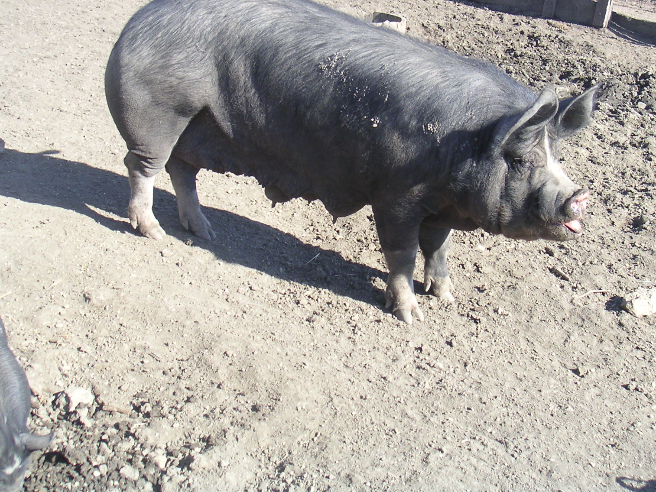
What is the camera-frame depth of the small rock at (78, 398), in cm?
234.6
